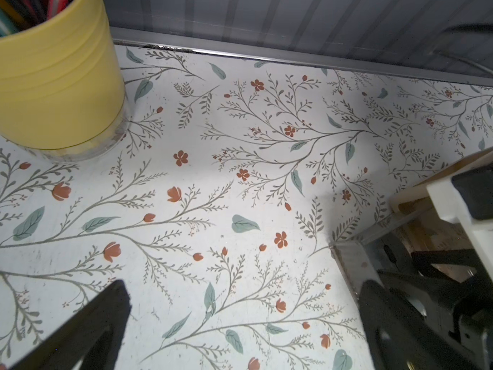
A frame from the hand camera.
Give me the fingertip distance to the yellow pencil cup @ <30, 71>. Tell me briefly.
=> That's about 150 millimeters.
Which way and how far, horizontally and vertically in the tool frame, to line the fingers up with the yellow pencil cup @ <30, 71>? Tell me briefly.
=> It's 114 millimeters left and 67 millimeters up.
